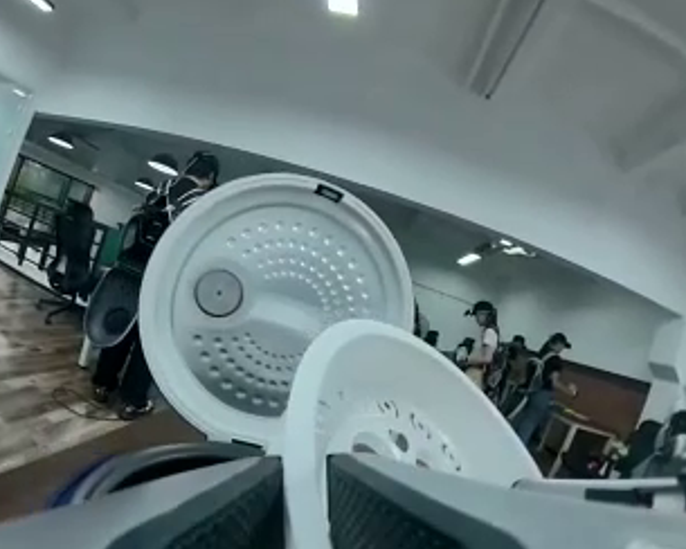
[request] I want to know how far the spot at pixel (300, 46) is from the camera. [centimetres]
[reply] roughly 303.7 cm
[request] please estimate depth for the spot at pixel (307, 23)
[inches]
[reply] roughly 115.1 in
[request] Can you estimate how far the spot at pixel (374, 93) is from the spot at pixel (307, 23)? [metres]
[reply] roughly 1.004 m
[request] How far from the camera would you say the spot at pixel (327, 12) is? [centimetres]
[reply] roughly 271.8 cm
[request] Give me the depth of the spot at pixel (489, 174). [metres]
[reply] roughly 2.911 m
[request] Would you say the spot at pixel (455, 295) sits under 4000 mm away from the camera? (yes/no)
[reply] no
